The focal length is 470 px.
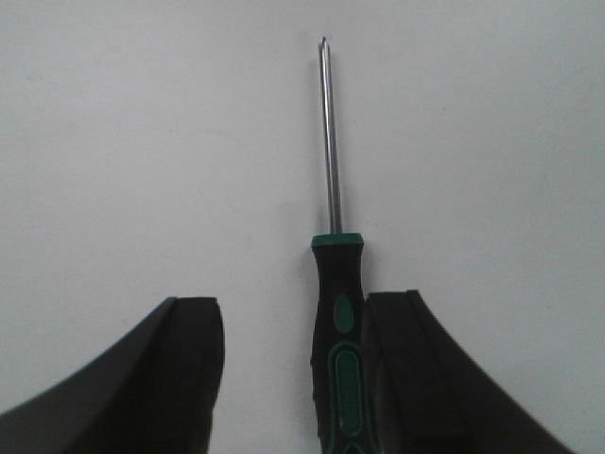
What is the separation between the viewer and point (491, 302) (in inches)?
9.41

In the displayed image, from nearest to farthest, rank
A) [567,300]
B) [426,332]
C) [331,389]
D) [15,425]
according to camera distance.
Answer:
[15,425]
[426,332]
[331,389]
[567,300]

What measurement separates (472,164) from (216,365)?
0.190 meters

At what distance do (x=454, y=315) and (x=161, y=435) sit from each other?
199 mm

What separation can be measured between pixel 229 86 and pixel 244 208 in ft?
0.221

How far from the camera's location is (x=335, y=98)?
251 mm

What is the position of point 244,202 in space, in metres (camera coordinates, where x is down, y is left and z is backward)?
(-0.001, 0.026, -0.249)

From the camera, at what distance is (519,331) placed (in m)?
0.238

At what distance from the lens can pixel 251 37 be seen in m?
0.257

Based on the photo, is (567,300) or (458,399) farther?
(567,300)

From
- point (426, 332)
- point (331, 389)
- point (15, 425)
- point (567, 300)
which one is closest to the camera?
point (15, 425)

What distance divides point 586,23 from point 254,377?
0.255 meters

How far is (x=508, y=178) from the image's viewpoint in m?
0.243

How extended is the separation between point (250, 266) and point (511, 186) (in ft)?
0.464

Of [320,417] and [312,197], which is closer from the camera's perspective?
[320,417]

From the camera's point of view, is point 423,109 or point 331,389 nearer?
point 331,389

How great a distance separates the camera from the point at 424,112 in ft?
0.814

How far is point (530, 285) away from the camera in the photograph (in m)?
0.239

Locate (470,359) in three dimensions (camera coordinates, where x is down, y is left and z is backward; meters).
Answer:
(0.028, -0.032, -0.086)

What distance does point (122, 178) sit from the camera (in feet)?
0.831

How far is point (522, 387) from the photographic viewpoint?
236 mm

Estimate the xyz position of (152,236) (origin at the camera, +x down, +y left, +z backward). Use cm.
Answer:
(1.7, 7.5, -25.0)

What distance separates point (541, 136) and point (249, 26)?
0.165m
